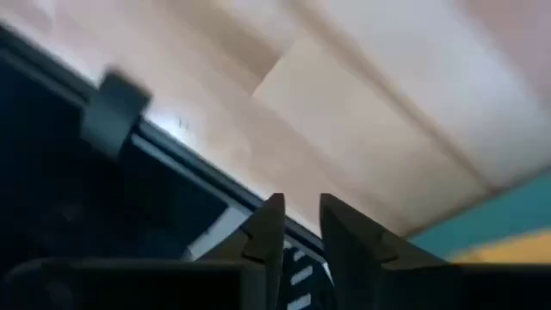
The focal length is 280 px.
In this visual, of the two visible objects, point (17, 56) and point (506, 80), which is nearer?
point (506, 80)

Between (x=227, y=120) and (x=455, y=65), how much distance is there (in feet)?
0.367

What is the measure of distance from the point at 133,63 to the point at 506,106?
182 millimetres

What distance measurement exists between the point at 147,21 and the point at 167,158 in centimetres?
7.8

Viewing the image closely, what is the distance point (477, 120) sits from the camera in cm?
13.5

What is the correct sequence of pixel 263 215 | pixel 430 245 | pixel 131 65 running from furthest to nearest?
pixel 430 245, pixel 131 65, pixel 263 215

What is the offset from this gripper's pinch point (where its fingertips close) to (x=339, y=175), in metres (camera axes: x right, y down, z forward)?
(0.027, -0.008, 0.056)

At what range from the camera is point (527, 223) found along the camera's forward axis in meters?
0.131

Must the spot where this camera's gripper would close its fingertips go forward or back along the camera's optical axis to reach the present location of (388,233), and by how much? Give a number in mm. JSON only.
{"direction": "back", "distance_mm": 38}

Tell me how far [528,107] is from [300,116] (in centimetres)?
10.6

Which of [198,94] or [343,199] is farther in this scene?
[343,199]

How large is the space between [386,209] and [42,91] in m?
0.216

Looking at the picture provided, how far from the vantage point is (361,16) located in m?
0.117

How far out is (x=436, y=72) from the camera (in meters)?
0.125

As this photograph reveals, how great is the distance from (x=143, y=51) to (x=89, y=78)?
39 mm

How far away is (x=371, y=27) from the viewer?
118 mm

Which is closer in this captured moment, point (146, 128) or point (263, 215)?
point (263, 215)

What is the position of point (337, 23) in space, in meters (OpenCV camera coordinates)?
(0.026, -0.057, 0.119)

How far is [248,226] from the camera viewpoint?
0.251 ft

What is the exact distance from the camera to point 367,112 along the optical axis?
0.460ft

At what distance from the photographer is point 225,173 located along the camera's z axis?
17.6 cm

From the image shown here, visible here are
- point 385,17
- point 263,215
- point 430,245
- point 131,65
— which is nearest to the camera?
point 263,215

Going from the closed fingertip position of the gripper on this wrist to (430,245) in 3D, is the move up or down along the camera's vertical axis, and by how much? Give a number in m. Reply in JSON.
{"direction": "down", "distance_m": 0.035}

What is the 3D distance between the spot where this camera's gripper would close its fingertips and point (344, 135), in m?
0.057

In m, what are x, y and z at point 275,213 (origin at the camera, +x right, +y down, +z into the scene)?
(0.000, 0.017, 0.085)

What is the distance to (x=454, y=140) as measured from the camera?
0.469ft

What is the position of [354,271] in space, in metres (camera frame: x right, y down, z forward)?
(0.020, 0.029, 0.070)
